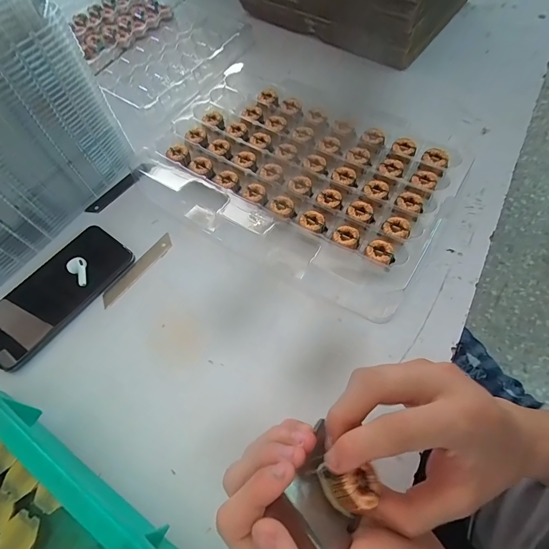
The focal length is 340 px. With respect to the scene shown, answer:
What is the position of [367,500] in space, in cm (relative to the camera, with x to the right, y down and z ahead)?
(4.8, 11.6, 17.4)

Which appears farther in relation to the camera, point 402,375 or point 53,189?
point 53,189

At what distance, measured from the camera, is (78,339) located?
336 millimetres

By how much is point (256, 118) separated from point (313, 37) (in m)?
0.223

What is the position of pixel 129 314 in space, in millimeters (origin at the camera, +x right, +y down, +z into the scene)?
(-148, 41, 345)

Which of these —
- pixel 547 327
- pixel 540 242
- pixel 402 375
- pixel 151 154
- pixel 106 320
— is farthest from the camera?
pixel 540 242

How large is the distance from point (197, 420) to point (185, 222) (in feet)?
0.695

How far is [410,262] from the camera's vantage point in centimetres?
32.4

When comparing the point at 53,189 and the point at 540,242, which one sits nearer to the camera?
the point at 53,189

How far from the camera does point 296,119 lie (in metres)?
0.439

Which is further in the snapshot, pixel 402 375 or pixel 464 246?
pixel 464 246

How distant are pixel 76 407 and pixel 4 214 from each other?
0.670 ft

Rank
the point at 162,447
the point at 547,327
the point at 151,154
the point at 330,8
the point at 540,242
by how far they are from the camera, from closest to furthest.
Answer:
the point at 162,447 < the point at 151,154 < the point at 330,8 < the point at 547,327 < the point at 540,242

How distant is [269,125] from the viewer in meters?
0.426

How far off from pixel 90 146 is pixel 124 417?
0.292 meters

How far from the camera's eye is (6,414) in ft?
0.759

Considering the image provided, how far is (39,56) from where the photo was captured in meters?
0.298

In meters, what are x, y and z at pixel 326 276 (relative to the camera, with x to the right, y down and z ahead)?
(0.053, 0.002, 0.345)

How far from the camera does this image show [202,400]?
305 mm

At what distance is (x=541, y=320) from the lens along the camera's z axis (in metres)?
1.010

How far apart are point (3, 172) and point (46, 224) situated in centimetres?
7.2

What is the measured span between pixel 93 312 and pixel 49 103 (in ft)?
0.682

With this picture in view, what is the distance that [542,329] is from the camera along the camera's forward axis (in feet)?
3.280
